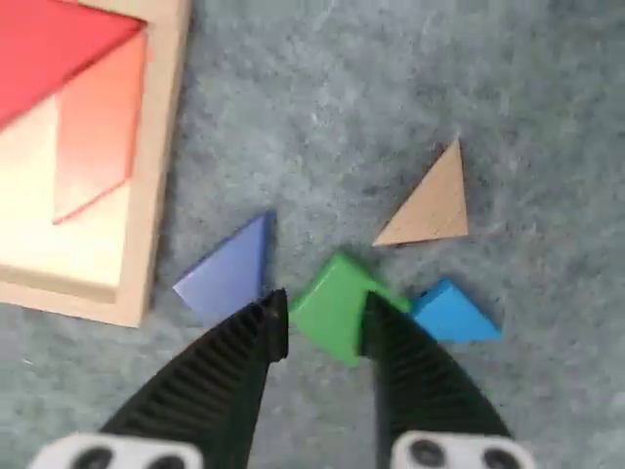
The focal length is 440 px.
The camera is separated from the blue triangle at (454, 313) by 174 mm.
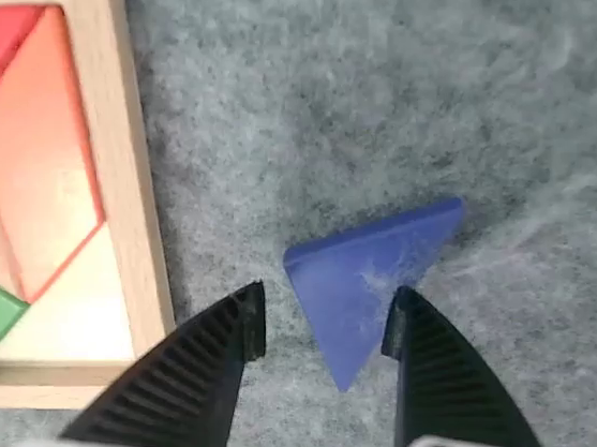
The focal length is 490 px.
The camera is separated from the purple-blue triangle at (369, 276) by 126 mm.
